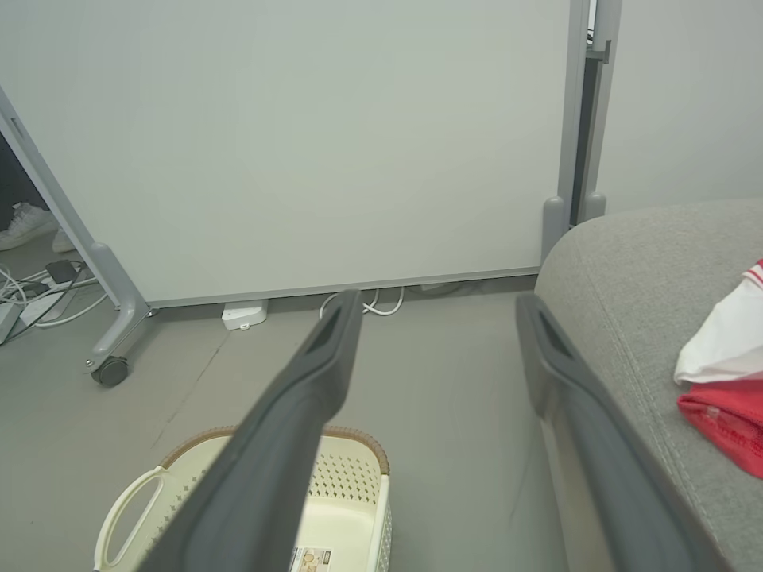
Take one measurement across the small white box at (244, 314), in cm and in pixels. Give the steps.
Physical size ≈ 10.1 cm
Opposite edges: (222, 317), (266, 313)
Apparent size = √((266 - 222)² + (317 - 313)²) = 44 px
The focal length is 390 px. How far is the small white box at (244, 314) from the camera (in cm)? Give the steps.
Distance = focal length × physical size / apparent size = 390 × 10.1 / 44 = 89.5 cm
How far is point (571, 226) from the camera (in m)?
0.804
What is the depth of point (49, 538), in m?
0.547
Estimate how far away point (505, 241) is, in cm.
80.9
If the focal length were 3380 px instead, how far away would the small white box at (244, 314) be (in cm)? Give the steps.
Distance = focal length × physical size / apparent size = 3380 × 10.1 / 44 = 775.9 cm
